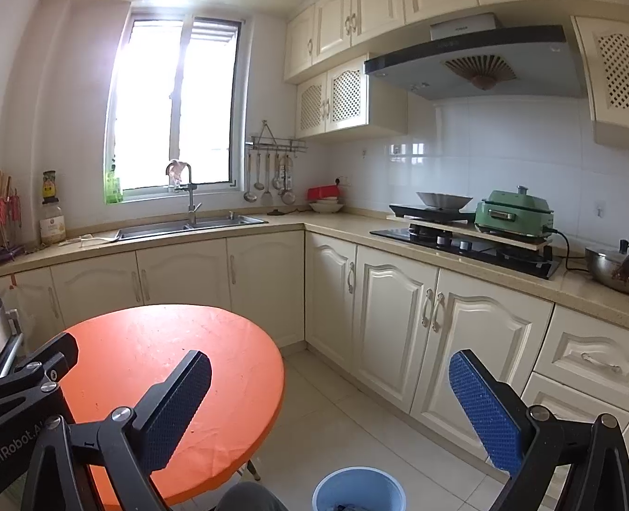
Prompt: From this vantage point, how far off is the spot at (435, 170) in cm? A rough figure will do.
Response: 144

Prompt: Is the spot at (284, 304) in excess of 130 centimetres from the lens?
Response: yes

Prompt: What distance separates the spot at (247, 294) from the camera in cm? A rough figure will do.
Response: 143

